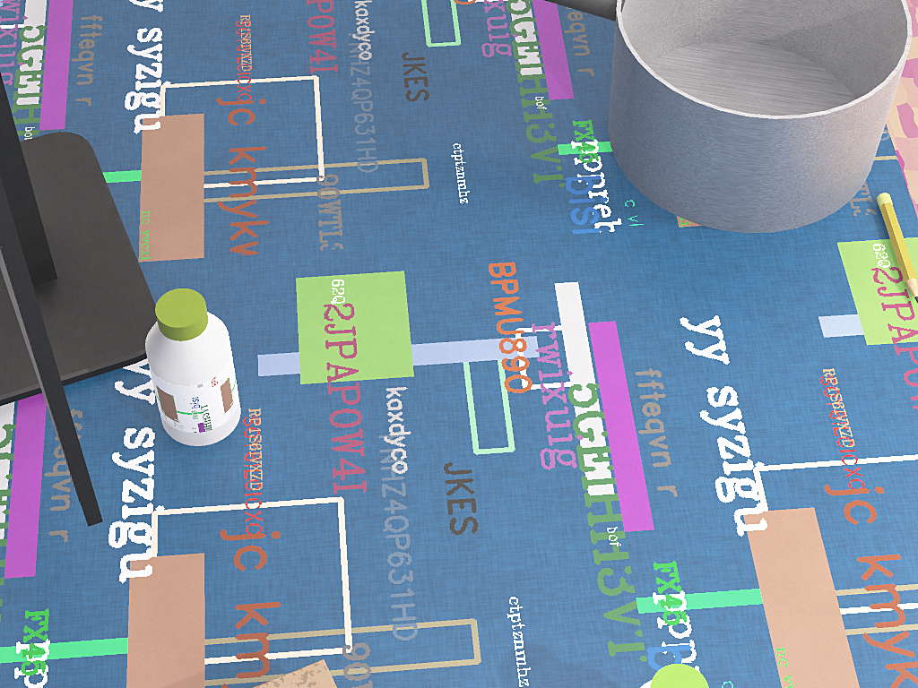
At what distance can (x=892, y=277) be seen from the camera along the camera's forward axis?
1188mm

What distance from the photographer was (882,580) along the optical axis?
1043 mm

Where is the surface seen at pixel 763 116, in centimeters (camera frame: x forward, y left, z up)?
(112.0, -19.6, 14.7)

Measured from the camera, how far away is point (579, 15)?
4.418 feet

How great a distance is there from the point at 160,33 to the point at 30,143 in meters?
0.150

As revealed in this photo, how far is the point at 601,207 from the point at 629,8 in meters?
0.143

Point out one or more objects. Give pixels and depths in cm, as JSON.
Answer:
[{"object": "pencil", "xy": [898, 244], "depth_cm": 119.4}]

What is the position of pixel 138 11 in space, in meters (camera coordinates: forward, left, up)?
(1.347, 0.249, 0.258)

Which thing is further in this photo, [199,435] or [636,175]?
[636,175]

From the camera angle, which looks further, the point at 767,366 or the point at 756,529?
the point at 767,366

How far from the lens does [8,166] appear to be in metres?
1.076

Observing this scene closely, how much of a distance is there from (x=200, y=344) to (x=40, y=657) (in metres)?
0.205

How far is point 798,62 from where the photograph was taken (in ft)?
4.300

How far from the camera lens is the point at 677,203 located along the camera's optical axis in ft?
3.973

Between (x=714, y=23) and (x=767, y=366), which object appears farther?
(x=714, y=23)

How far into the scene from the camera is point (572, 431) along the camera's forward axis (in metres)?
1.108

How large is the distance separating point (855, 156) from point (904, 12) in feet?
0.339

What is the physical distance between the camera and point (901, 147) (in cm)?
248.8
